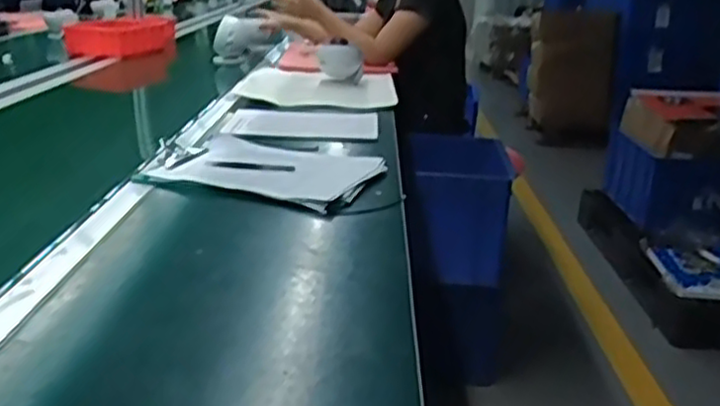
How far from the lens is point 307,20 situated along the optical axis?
2.17 metres

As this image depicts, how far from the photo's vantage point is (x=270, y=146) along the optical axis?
1174 millimetres

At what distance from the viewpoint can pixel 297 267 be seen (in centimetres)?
78.1

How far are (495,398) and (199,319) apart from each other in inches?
51.40

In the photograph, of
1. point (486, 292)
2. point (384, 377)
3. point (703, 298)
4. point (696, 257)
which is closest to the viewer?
point (384, 377)

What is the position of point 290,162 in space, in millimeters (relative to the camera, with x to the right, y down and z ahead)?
(-105, -60, 1105)

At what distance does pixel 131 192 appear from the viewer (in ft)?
3.15

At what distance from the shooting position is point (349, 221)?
905mm

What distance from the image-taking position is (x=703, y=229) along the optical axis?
2.44m

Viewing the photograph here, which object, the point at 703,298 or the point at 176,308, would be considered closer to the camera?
the point at 176,308

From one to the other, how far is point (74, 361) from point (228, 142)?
0.62 m

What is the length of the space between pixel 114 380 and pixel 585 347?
140.6 cm

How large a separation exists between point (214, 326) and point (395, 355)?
0.18 m

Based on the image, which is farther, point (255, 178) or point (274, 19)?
point (274, 19)

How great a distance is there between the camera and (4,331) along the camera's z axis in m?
0.61

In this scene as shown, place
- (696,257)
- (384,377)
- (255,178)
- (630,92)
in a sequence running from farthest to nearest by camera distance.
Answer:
(630,92)
(696,257)
(255,178)
(384,377)

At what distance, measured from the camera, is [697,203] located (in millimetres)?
2418

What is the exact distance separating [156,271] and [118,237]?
94mm

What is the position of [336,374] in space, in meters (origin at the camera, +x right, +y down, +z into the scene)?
(-0.019, 0.138, 0.588)

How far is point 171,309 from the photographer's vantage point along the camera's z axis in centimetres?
68.7

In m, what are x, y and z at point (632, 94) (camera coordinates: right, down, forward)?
(0.988, -0.393, 2.653)

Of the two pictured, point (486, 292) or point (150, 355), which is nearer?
point (150, 355)

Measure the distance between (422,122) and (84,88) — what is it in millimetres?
1012
